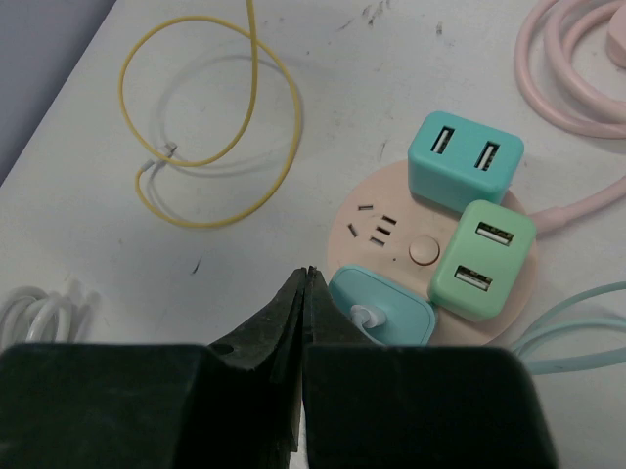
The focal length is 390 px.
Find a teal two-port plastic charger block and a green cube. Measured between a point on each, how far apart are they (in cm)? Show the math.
Teal two-port plastic charger block: at (464, 161), depth ≈ 14.6 cm
Green cube: at (479, 268), depth ≈ 13.6 cm
Difference in the image plane ≈ 4.0 cm
Depth difference = 14.6 − 13.6 = 1.0 cm
Distance = √(difference in the image plane² + depth difference²) = √(4.0² + 1.0²) = 4.1 cm
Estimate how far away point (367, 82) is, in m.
0.26
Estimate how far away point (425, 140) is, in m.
0.15
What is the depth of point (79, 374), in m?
0.03
